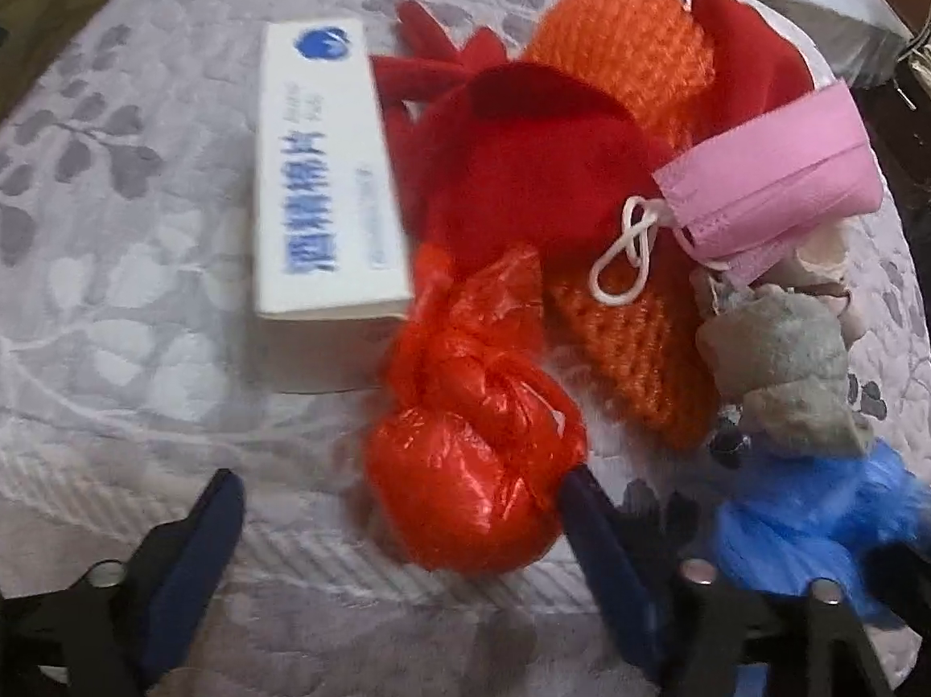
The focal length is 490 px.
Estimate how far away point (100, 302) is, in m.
0.148
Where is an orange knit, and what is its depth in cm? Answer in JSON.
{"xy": [628, 43], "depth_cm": 12.8}
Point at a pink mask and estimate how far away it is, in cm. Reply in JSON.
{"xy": [772, 171], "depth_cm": 9.7}
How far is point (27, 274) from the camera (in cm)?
14.8
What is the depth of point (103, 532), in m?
0.122
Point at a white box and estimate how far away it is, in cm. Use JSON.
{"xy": [322, 179], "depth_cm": 10.5}
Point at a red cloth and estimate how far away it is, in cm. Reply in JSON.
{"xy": [523, 171], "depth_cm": 13.4}
